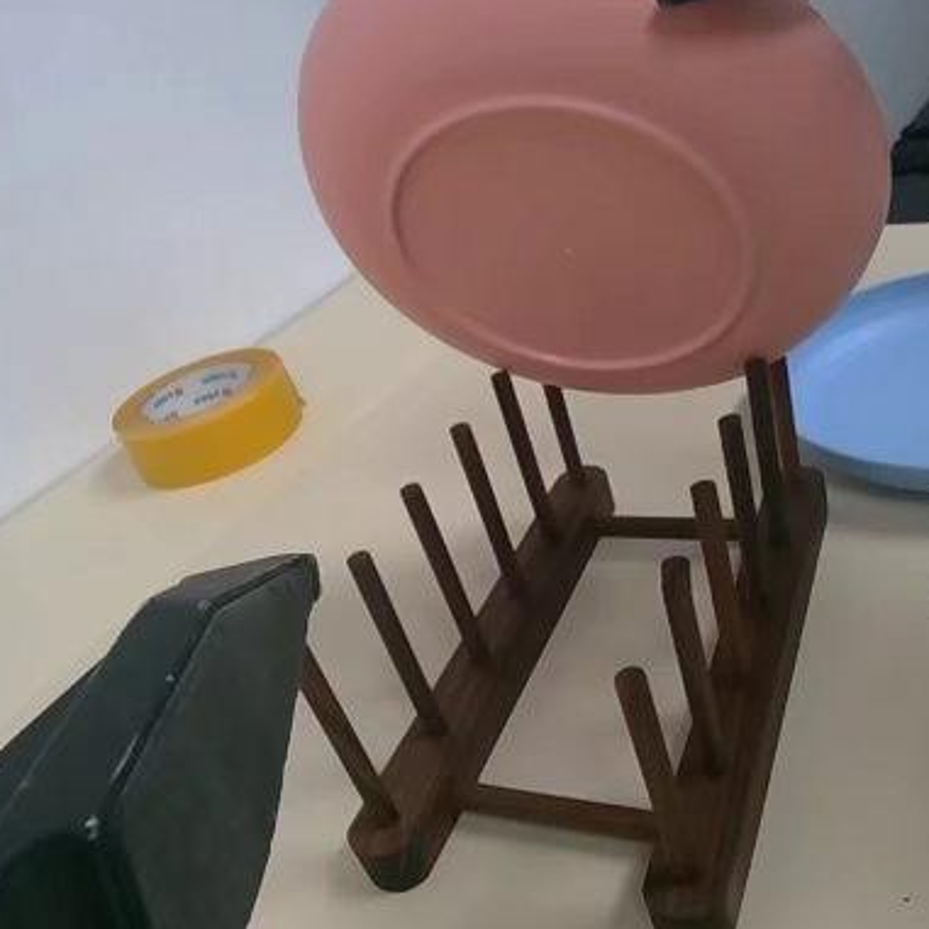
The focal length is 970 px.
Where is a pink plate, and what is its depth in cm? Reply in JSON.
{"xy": [618, 196], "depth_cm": 26.9}
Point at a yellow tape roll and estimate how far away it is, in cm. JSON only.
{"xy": [218, 415], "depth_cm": 55.6}
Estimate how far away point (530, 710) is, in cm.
34.3
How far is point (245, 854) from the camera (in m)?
0.078
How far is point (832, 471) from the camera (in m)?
0.418
